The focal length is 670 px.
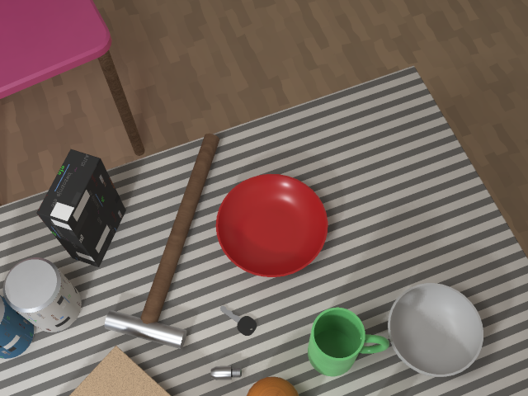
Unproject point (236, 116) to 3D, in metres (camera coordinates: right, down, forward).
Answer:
(-0.075, -0.219, 1.815)

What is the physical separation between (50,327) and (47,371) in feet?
0.20

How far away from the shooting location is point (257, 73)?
1873 mm

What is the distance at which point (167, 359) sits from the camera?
0.93 m

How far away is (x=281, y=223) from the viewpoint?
3.294 feet

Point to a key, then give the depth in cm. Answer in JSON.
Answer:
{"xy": [242, 322], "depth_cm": 94.2}

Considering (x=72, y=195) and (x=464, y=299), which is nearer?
(x=72, y=195)

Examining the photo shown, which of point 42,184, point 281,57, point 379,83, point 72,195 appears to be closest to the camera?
point 72,195

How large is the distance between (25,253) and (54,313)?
15.4cm

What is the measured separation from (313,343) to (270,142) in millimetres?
364

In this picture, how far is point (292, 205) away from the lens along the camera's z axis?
1014 millimetres

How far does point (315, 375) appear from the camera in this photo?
0.91m

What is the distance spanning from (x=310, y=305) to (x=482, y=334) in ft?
0.77

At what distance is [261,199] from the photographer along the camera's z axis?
1.02m

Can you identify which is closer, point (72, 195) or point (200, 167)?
point (72, 195)

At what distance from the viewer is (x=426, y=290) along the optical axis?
3.052ft

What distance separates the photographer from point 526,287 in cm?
96.1

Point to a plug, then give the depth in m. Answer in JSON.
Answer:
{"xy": [225, 373], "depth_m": 0.898}

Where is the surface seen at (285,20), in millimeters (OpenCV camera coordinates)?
(63, -516, 1951)
